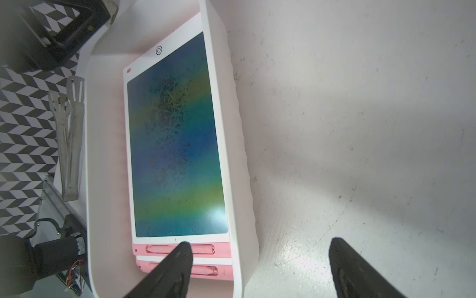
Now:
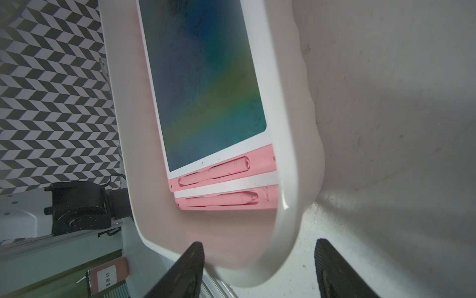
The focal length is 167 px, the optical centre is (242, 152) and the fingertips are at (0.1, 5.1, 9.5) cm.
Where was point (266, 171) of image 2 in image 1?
[225, 257]
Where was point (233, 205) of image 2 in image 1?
[199, 275]
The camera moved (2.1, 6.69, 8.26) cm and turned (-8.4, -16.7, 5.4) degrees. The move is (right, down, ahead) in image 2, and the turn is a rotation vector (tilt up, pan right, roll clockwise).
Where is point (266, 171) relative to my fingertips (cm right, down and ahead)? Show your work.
Match in image 1: (225, 257)
Lens distortion: small, but non-square pixels can throw off triangulation
Depth by eye: about 10.2 cm
Right of the camera = (x - centre x) * depth / focal length = (266 - 242) * 10.2 / 167 = 1.5 cm
Down from the camera = (y - centre y) * depth / focal length = (171 - 152) * 10.2 / 167 = 1.2 cm
Offset = (right, down, depth) - fingertips = (1.5, 1.2, 10.2) - (0.1, 5.1, 9.5) = (1.4, -3.9, 0.7) cm
Between the fingers? no
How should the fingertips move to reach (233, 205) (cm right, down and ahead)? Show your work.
Match in image 1: (199, 275)
Lens distortion: small, but non-square pixels can throw off triangulation
Depth by eye: about 12.2 cm
Right of the camera: about -0.7 cm
Down from the camera: about 3.7 cm
Offset = (right, down, depth) - fingertips = (-0.7, 3.7, 12.2) - (0.1, 5.1, 9.5) = (-0.8, -1.4, 2.7) cm
Between the fingers? no
